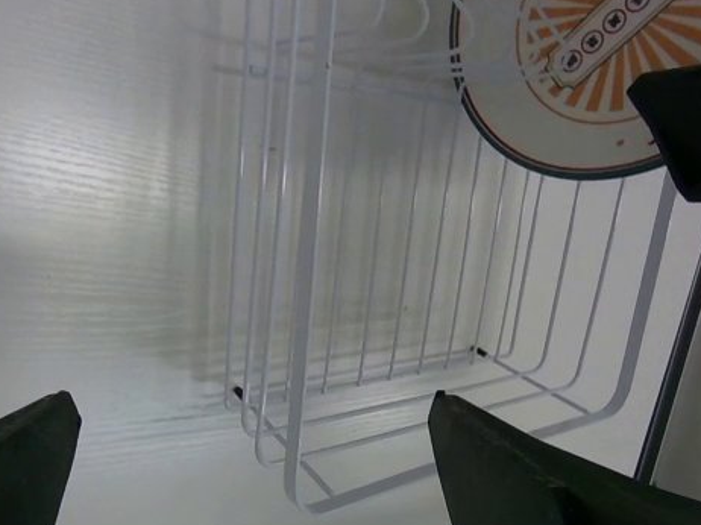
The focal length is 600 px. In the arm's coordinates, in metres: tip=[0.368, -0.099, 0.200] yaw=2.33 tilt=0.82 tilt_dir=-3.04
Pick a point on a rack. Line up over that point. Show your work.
Rack: at (408, 267)
Where the gripper would land: (56, 289)
Gap right in the image ≈ 0.250 m
Gap up in the image ≈ -0.011 m, after correcting for the viewing angle (in raw pixels, the point is above the landing spot)
Image right, in the arm's axes = (cos(yaw), sin(yaw)) = (cos(2.33), sin(2.33)) = (-0.688, 0.725)
Image up, in the arm's axes = (-sin(yaw), cos(yaw)) = (-0.725, -0.688)
Move = gap right × image right + gap up × image up = 0.250 × (-0.688, 0.725) + (-0.011) × (-0.725, -0.688) = (-0.164, 0.189) m
New position = tip + move = (0.368, -0.099) + (-0.164, 0.189) = (0.204, 0.090) m
Distance to move = √((-0.164)² + 0.189²) = 0.250 m
Lined up already (within 0.02 m)? 0.250 ≥ 0.02, so no
